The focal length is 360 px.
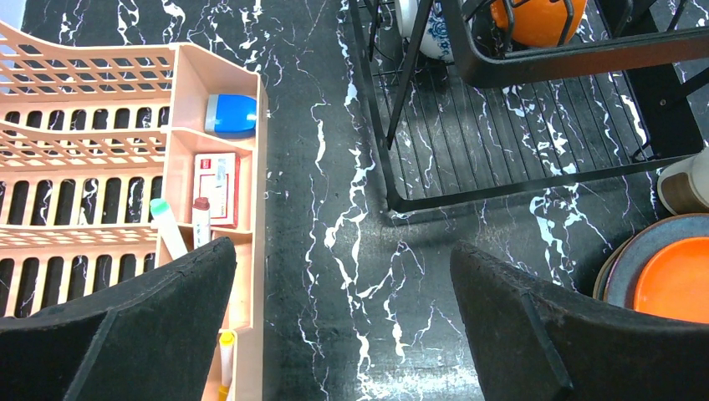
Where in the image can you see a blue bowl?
(439, 40)

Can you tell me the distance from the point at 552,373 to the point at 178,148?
12.26 inches

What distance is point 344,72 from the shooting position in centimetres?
41.0

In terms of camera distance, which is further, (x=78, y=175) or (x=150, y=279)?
(x=78, y=175)

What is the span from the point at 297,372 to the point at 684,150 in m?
0.418

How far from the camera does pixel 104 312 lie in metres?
0.073

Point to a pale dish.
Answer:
[681, 183]

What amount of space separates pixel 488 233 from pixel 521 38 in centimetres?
20.7

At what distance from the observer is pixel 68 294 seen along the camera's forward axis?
0.345 m

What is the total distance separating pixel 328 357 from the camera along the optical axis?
13.24 inches

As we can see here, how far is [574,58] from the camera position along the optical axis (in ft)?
0.489

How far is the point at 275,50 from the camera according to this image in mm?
416

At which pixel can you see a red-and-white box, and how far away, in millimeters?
[217,188], 331 millimeters

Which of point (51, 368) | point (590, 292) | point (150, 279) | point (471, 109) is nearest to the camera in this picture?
point (51, 368)

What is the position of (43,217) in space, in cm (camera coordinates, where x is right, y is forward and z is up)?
(-31.0, 36.4, -1.4)

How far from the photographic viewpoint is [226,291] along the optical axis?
5.54 inches

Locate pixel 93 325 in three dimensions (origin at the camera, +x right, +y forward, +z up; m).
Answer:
(-0.048, 0.067, -0.023)

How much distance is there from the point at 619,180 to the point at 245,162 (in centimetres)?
39.1

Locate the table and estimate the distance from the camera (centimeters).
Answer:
(334, 168), 38.2 centimeters

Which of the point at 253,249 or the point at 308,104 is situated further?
the point at 308,104

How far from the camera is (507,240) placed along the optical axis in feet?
1.195

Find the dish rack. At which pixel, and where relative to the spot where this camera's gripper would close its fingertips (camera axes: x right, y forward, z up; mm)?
(502, 125), offset (172, 246, 104)

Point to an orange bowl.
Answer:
(536, 17)
